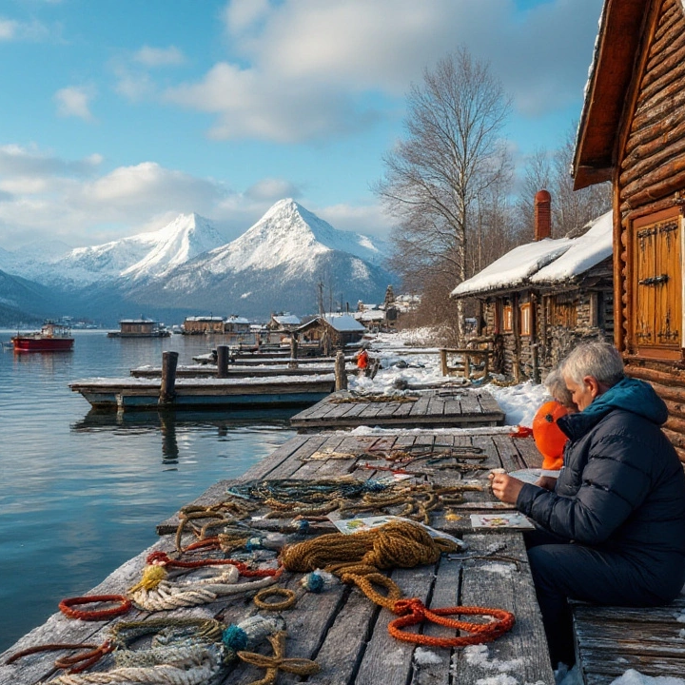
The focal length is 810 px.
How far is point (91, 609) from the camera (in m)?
3.84
